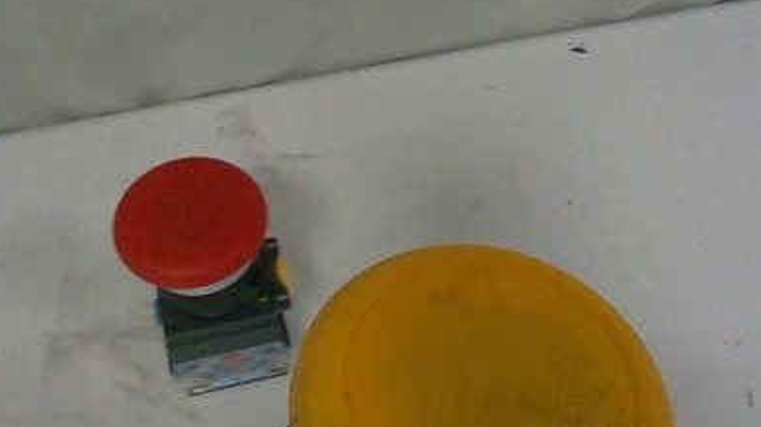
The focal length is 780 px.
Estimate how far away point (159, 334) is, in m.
0.255
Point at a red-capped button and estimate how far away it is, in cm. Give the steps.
Location: (190, 219)
Endpoints: (114, 223), (266, 223)
Span in the image = 266 - 114 = 152 px
Actual span ≈ 3.7 cm
Distance from the camera = focal length × actual span / span in the image = 780 × 3.7 / 152 = 19.0 cm
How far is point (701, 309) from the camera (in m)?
0.259
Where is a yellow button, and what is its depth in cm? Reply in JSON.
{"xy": [480, 420], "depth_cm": 6.9}
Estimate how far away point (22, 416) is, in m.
0.240
